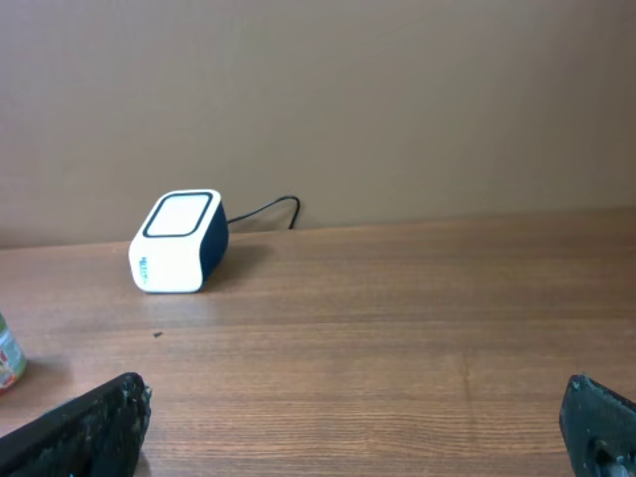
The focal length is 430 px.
distance camera the spot at (537, 343)
Report lengths in cm. Answer: 36.3 cm.
What's the distance to the spot at (131, 188) from the camera position? Report lengths in cm. Answer: 66.9 cm.
So how far away from us is the spot at (347, 56) in this picture? Report lengths in cm. Answer: 54.5 cm.
distance from camera to the spot at (436, 227)? Report lengths in cm. Answer: 60.2 cm.
Where along the depth axis is the spot at (566, 305), counting from the camera? Report lengths in cm. Answer: 40.4 cm.
From where this photo was taken, how far away is the spot at (294, 172)? Report lengths in cm. Answer: 62.4 cm.
